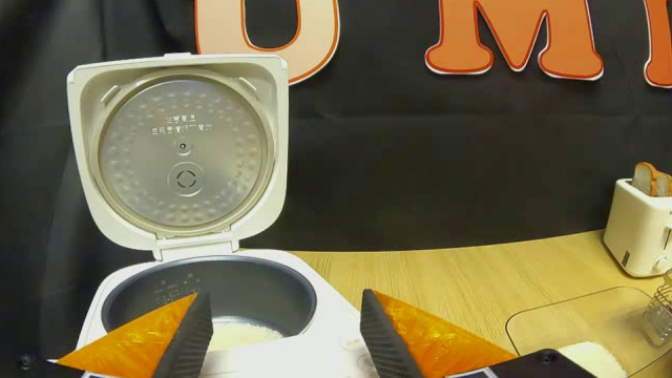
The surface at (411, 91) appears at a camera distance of 20.8 inches.
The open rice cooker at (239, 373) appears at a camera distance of 5.8 inches.
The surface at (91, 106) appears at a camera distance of 10.2 inches.
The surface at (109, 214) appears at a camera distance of 12.1 inches.
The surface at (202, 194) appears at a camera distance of 14.4 inches.
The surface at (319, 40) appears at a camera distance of 20.0 inches.
